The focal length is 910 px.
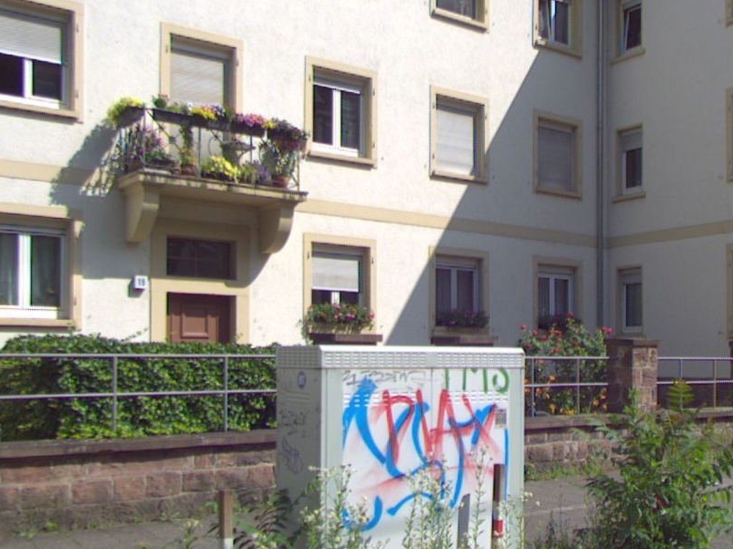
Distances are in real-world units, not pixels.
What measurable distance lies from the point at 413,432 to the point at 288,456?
2.26ft

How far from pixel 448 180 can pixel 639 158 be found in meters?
5.68

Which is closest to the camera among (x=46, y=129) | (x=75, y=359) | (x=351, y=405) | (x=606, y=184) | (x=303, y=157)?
(x=351, y=405)

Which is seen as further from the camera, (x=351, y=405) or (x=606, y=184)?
(x=606, y=184)

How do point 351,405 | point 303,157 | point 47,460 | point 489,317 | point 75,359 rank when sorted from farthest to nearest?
point 489,317 > point 303,157 > point 75,359 > point 47,460 > point 351,405

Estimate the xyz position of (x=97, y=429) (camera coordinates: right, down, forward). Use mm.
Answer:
(-2331, 1312, 7971)

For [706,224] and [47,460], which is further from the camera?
[706,224]

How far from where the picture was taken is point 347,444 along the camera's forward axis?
15.2 ft

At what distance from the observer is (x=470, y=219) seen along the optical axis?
17910 mm

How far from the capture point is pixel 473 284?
715 inches

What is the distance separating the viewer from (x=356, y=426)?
466cm

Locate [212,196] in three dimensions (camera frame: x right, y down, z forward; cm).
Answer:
(-243, -117, 1470)

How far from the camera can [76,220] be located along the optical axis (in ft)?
45.1

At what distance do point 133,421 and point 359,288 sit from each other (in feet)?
27.9

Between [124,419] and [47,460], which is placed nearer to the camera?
[47,460]

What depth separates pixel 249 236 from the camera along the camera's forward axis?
15245 mm

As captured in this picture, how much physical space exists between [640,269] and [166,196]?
10501 millimetres

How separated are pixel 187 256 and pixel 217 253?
111 cm

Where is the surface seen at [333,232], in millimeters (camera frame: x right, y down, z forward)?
(-557, -718, 16234)

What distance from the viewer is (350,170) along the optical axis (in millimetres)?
16488

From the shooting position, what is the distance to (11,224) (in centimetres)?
1341

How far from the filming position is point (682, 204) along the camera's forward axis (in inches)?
732

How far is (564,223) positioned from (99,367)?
1308 centimetres
